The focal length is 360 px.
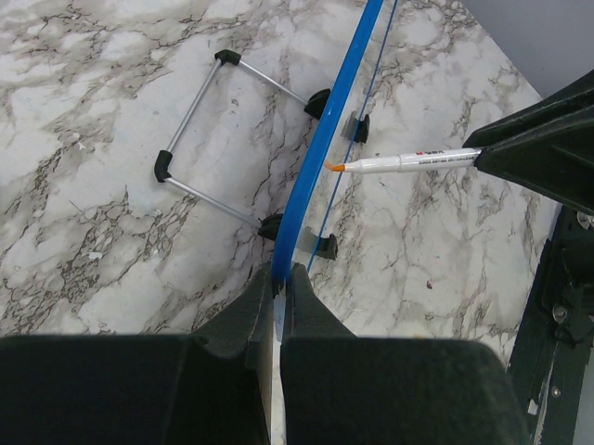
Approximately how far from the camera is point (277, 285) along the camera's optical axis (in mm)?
126

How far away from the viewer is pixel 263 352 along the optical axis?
0.261 ft

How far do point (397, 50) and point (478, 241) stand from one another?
26.8 centimetres

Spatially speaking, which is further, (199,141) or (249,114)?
(249,114)

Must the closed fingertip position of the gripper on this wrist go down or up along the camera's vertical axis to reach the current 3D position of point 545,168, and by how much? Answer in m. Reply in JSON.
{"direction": "up", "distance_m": 0.050}

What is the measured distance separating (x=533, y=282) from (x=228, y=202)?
0.41 m

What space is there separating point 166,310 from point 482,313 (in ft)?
1.13

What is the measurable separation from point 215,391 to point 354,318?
0.30 m

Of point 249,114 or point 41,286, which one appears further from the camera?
point 249,114

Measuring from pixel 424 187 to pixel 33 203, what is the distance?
0.38m

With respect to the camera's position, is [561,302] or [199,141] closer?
[199,141]

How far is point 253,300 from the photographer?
10.3cm

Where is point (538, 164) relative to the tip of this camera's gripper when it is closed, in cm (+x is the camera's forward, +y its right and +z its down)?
(4.0, 13.2, -5.2)

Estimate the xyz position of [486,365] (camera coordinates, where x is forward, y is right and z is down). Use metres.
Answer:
(0.033, 0.017, 0.013)

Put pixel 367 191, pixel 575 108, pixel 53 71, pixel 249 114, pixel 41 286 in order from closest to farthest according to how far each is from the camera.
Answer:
pixel 575 108 → pixel 41 286 → pixel 53 71 → pixel 249 114 → pixel 367 191

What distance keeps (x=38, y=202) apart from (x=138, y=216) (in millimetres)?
66

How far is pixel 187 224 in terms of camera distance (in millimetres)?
295

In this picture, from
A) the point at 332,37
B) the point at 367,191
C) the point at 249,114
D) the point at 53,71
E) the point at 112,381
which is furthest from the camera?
the point at 332,37

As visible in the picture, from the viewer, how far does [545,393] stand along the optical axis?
424 mm

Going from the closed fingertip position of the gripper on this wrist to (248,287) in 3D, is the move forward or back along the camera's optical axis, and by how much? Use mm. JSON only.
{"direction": "back", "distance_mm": 33}

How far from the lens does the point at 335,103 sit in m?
0.12

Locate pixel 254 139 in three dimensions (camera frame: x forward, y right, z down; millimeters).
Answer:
(344, -43, -83)

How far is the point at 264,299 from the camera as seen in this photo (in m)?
0.10

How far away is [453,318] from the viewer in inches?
15.58

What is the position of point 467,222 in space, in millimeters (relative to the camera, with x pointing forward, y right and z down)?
(446, 206, -6)

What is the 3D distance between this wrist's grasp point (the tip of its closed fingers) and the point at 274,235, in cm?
16.9

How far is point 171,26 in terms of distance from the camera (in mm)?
337
